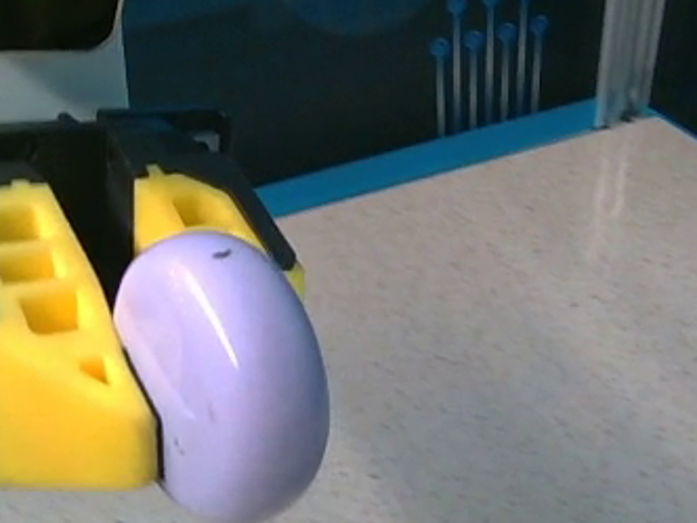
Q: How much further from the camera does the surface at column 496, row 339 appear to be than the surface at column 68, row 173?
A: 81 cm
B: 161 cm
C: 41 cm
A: C
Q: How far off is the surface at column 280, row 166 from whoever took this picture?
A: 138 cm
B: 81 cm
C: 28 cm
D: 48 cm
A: B
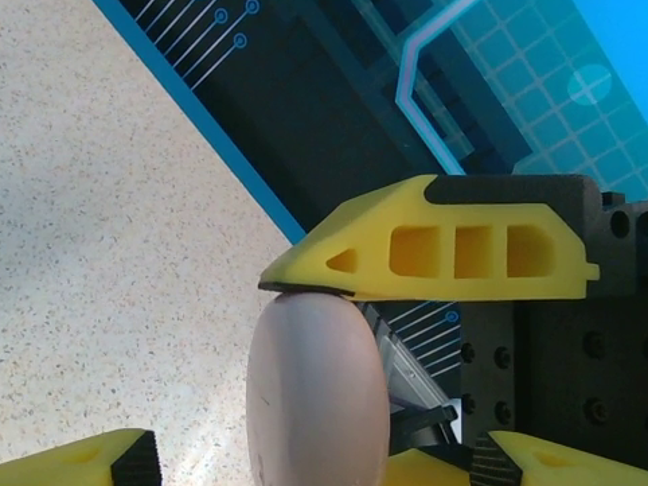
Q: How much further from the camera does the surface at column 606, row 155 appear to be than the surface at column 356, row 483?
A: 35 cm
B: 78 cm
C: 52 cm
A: C
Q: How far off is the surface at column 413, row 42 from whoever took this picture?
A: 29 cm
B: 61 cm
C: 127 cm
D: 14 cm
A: B
